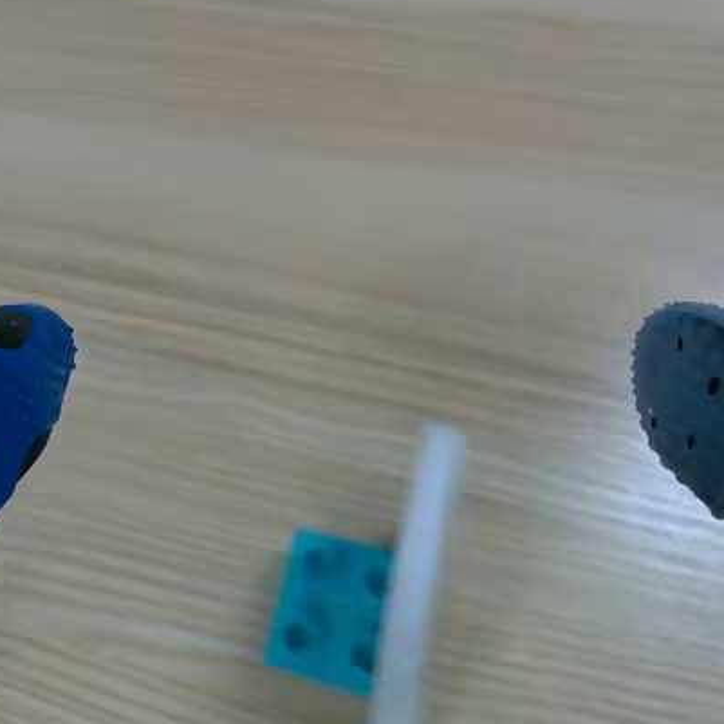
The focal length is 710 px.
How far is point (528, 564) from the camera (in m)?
0.186
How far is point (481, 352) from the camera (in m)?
0.214
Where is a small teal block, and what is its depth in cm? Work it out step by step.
Position in the image: (329, 605)
Opposite edges: (314, 681), (346, 539)
Apparent span = sqrt((346 - 314)**2 + (681 - 539)**2) = 146 px
Physical span ~ 3.2 cm
Distance = focal length * physical span / apparent span = 710 * 3.2 / 146 = 15.6 cm
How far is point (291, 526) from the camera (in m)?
0.198
